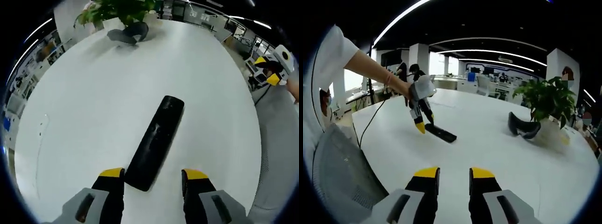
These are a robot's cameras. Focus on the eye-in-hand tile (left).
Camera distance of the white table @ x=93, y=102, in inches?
It's about 6.7 in away.
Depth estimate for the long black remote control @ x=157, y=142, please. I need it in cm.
It's 12.9 cm away.
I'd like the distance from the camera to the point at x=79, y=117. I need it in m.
Approximately 0.156 m.
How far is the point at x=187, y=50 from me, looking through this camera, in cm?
Depth: 27.4 cm.
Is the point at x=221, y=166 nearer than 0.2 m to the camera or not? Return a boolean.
true
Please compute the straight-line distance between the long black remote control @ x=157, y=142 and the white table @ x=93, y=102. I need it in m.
About 0.150 m apart.
